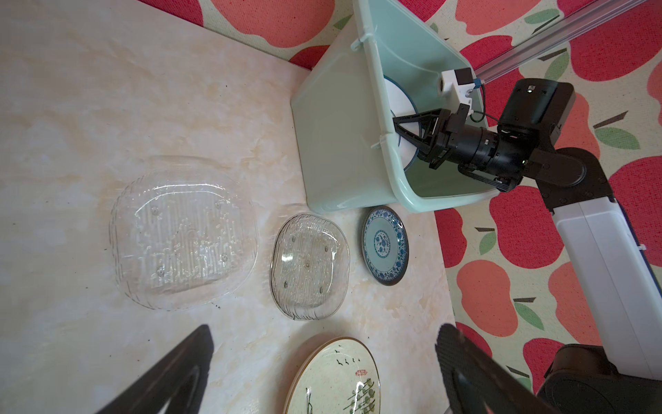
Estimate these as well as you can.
[INFO] camera depth of the mint plastic bin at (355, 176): 285 millimetres.
[INFO] camera depth of the blue patterned plate at (384, 235): 499 millimetres.
[INFO] camera depth of the cream ink-drawn plate at (336, 381): 357 millimetres.
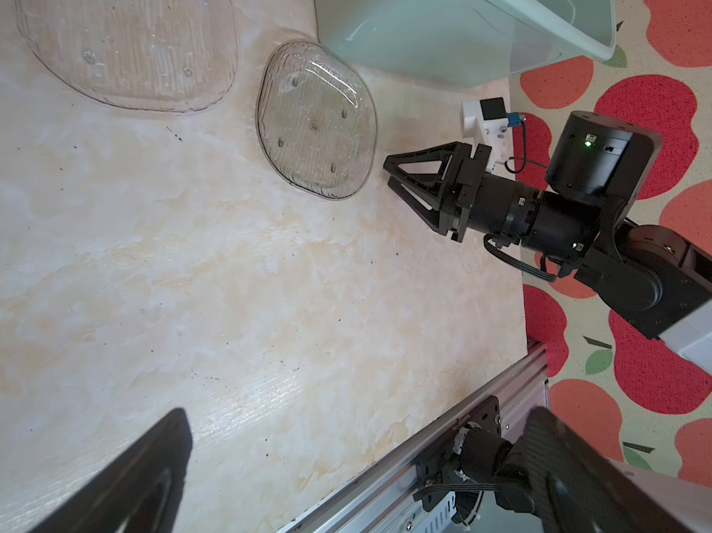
[INFO] camera depth of the mint-green plastic bin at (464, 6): 287 millimetres.
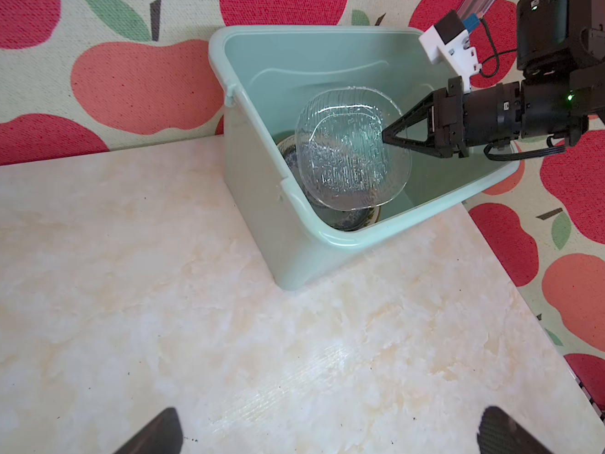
[INFO] camera depth of the apple wallpaper at (47, 67): 322 millimetres.
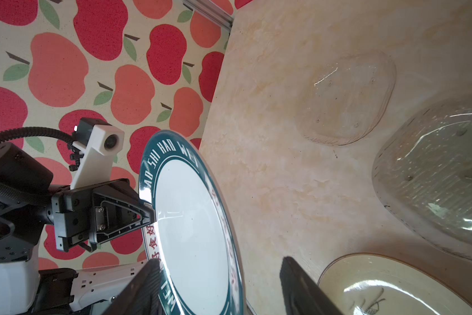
[INFO] camera depth of the white plate at (391, 299): 229 millimetres.
